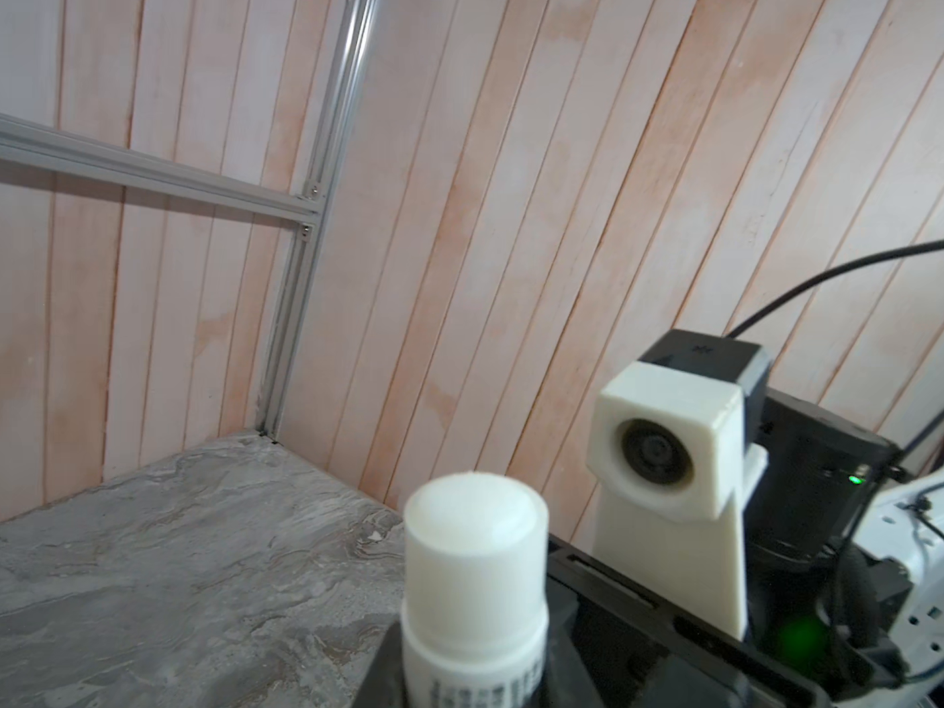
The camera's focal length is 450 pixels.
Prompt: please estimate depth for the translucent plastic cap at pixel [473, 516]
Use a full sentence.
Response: From the lens, the translucent plastic cap at pixel [473, 516] is about 2.8 inches away.

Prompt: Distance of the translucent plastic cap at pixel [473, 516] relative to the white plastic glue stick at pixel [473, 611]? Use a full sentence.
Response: The segment joining the white plastic glue stick at pixel [473, 611] and the translucent plastic cap at pixel [473, 516] has a length of 0.5 inches.

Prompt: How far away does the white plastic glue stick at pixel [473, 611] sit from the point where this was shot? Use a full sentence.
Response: Seen from the camera, the white plastic glue stick at pixel [473, 611] lies at a depth of 2.7 inches.

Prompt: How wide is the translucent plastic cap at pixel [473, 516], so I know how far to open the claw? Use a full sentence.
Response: To fit around the translucent plastic cap at pixel [473, 516], the fingers should spread 0.9 inches.

